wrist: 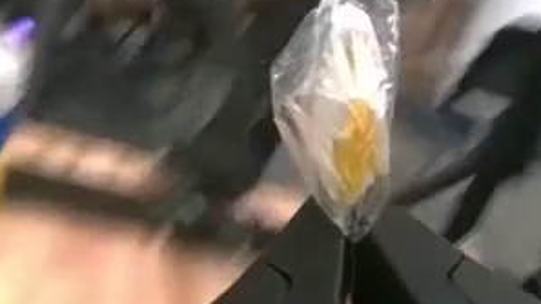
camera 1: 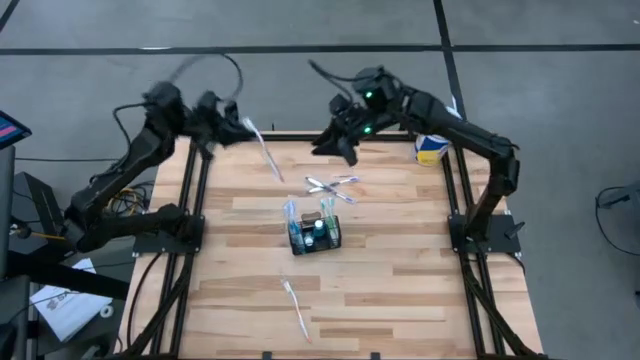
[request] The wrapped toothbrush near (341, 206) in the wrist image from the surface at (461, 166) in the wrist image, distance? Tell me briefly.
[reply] Estimated: 78.0 cm.
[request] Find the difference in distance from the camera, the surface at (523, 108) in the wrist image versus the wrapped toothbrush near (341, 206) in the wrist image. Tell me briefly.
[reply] 68.9 cm behind.
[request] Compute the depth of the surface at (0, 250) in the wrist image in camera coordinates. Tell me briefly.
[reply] About 67.8 cm from the camera.
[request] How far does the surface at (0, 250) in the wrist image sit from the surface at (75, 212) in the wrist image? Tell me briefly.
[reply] Best guess: 11.4 cm.
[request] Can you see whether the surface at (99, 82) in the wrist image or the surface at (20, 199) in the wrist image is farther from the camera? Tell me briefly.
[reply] The surface at (99, 82) in the wrist image, I'd say.
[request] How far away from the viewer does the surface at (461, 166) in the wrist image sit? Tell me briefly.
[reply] Approximately 82.7 cm.
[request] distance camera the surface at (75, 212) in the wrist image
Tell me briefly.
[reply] Roughly 77.4 cm.
